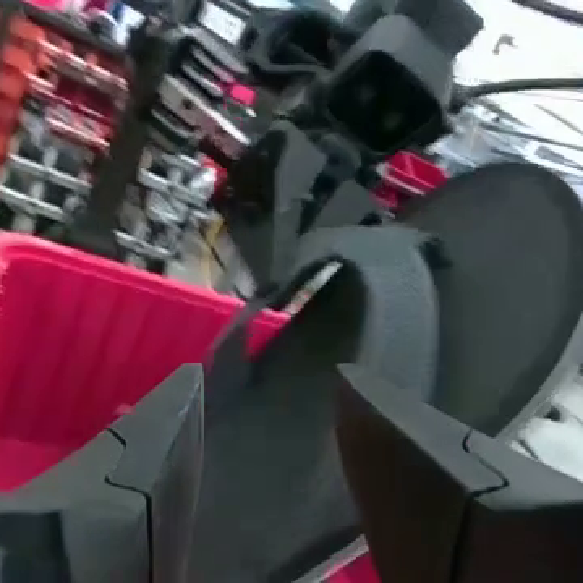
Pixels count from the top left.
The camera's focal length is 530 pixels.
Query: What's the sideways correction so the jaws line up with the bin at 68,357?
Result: 14.8 cm to the left or so.
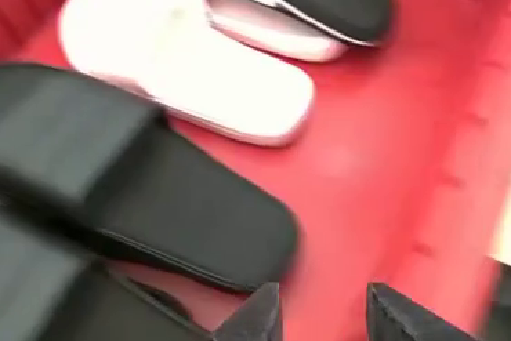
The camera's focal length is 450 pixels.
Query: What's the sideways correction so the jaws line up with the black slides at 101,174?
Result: 11.7 cm to the left or so.
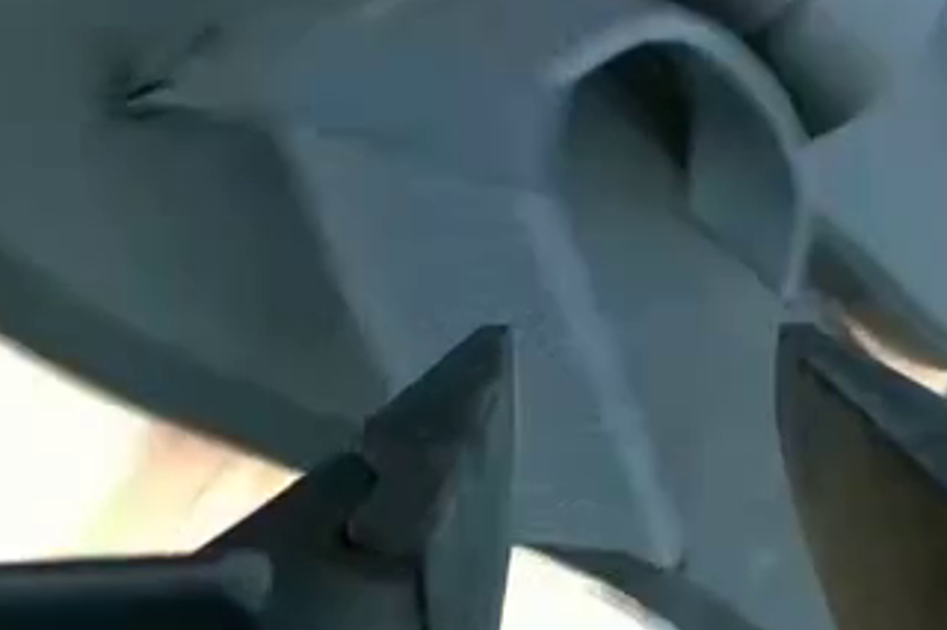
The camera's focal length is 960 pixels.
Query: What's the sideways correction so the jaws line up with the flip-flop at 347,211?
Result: 4.0 cm to the left or so.
